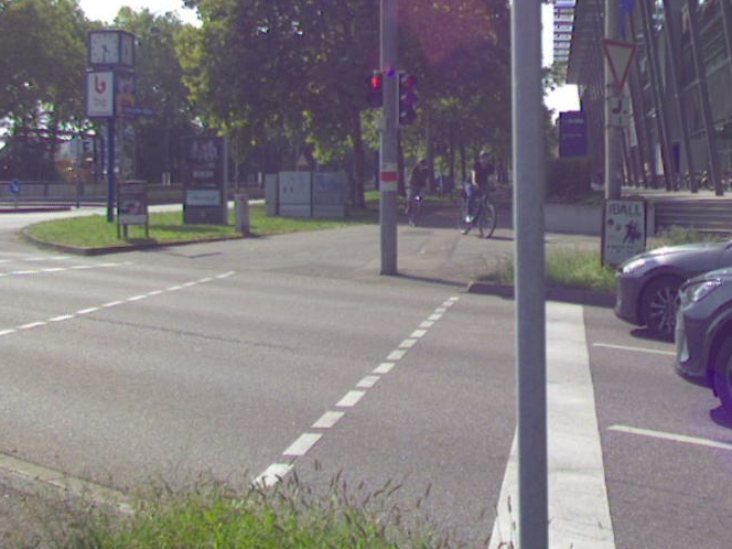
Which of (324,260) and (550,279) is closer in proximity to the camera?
(550,279)

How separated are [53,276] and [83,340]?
8171 millimetres

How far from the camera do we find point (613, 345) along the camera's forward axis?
1084 cm

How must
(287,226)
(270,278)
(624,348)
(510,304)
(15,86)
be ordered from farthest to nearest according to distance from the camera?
(15,86)
(287,226)
(270,278)
(510,304)
(624,348)

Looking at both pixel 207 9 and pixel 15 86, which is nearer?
pixel 207 9

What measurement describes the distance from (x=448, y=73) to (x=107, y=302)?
26118mm

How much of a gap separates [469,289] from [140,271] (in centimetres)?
663

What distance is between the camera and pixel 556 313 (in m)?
13.6

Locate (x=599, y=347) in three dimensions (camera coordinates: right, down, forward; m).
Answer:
(2.29, 0.70, 10.75)

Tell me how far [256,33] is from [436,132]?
1164 inches

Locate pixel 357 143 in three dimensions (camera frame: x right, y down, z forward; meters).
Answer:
(-0.32, -5.15, 44.62)

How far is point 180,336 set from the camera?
1147 cm

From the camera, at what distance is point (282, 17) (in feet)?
131

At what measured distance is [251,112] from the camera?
44.6 meters

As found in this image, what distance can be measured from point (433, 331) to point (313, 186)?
26.9 metres

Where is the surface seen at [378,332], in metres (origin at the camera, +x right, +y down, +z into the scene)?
(0.15, 0.58, 11.58)

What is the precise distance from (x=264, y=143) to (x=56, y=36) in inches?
1516

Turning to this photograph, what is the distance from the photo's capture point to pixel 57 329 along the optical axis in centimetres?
1185

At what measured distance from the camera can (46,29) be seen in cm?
7435

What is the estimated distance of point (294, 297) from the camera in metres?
15.5

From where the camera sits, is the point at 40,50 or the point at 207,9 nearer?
the point at 207,9

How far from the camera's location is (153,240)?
24.8 metres

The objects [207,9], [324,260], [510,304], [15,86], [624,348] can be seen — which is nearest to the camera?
[624,348]
